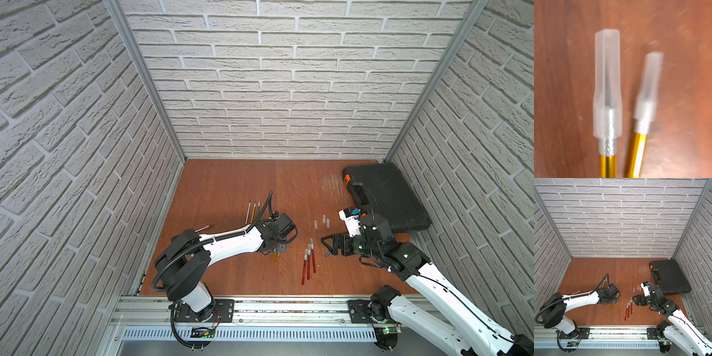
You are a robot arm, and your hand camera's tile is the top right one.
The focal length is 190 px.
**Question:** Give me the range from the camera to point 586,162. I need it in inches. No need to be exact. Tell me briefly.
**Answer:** About 5 inches from the camera.

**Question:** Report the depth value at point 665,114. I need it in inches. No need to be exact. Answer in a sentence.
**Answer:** I'd say 5 inches.

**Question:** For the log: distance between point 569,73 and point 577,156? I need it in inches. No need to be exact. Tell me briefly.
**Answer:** Straight line: 2 inches.

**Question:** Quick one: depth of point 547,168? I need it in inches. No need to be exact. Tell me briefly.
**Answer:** Approximately 5 inches.

